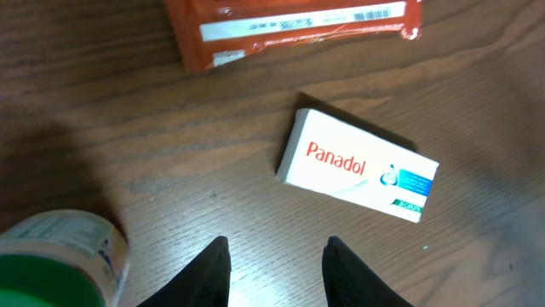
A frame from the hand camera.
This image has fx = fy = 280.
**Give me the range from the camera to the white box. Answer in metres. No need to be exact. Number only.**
0.19

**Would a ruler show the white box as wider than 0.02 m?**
Yep

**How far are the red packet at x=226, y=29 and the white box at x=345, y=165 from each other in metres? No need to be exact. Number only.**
0.11

